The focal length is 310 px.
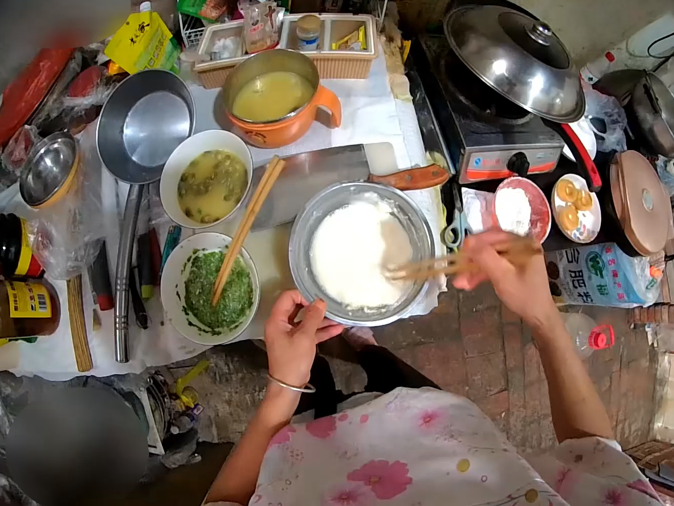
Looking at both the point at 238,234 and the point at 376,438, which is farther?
the point at 238,234

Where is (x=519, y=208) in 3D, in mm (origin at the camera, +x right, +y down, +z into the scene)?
(405, -104, 612)

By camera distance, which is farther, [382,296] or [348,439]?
[382,296]

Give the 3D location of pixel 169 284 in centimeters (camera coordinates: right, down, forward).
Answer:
(-22.4, 3.9, 37.1)

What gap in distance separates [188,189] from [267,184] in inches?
6.38

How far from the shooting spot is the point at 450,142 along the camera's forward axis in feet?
1.841

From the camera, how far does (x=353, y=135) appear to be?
47.5 cm

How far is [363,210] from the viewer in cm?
43.0

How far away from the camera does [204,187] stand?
413 mm

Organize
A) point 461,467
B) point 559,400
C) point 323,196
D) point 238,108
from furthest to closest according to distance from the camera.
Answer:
point 238,108 > point 323,196 > point 559,400 > point 461,467

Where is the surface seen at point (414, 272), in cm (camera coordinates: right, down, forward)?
(10.4, 2.7, 41.0)

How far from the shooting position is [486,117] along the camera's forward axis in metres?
0.525

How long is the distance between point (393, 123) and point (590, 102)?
0.804m

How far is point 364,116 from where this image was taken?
0.479 meters

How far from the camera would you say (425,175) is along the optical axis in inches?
17.28

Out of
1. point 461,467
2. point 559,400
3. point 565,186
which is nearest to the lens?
point 461,467

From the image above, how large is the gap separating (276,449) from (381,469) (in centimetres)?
10.9

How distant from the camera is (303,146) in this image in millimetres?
478

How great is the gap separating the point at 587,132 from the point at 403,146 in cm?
65.5

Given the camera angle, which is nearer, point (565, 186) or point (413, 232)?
point (413, 232)

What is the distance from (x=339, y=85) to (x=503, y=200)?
0.425 m

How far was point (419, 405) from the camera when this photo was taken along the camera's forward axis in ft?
1.072

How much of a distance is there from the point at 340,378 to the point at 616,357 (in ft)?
6.035
